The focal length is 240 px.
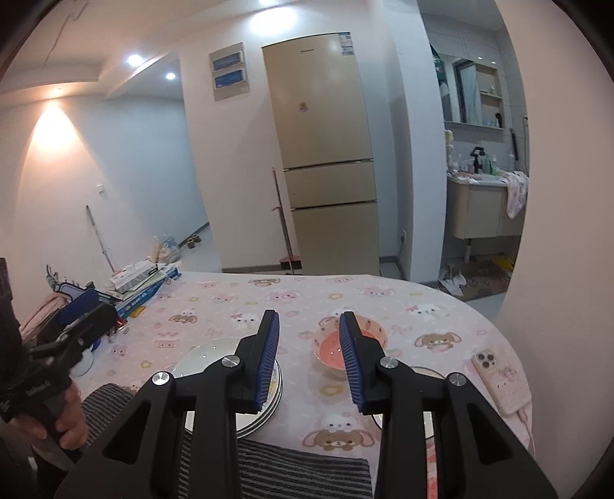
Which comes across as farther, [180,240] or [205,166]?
[180,240]

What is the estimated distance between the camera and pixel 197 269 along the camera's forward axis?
2509mm

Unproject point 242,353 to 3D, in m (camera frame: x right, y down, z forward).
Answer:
(-0.025, 0.038, 0.084)

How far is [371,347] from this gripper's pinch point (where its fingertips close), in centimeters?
4.5

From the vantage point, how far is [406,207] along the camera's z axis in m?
1.554

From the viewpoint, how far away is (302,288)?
25.01 inches

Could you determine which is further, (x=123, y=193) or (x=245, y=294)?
(x=123, y=193)

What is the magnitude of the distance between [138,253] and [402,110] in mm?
3075

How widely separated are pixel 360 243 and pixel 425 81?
1149 mm

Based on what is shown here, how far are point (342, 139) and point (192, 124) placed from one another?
1.403m

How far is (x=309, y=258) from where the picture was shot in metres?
1.565

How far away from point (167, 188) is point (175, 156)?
56.8 cm

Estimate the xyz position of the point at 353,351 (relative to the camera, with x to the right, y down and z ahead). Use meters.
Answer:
(0.020, 0.039, 0.090)

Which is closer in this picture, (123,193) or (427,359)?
(427,359)

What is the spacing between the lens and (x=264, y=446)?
243 millimetres

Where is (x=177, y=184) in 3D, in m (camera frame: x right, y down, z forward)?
(-1.977, -1.106, 3.139)

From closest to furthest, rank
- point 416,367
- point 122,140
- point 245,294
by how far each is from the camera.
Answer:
point 416,367 < point 245,294 < point 122,140

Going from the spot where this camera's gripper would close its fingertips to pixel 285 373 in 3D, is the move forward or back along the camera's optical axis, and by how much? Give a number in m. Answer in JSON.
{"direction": "forward", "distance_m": 0.257}

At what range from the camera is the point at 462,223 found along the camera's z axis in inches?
53.72

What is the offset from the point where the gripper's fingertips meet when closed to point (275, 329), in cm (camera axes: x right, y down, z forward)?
(-1.5, -0.2, -2.2)

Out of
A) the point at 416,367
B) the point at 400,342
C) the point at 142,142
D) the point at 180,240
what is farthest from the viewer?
the point at 180,240

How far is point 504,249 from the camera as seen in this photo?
70.15 inches

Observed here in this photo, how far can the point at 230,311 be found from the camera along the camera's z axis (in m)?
0.576

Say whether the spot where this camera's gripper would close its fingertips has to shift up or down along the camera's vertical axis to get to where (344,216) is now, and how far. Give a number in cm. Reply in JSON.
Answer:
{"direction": "up", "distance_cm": 27.4}

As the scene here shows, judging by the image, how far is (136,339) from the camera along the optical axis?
49.0 centimetres

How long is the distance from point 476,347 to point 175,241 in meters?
3.497

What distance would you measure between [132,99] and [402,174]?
342.5 centimetres
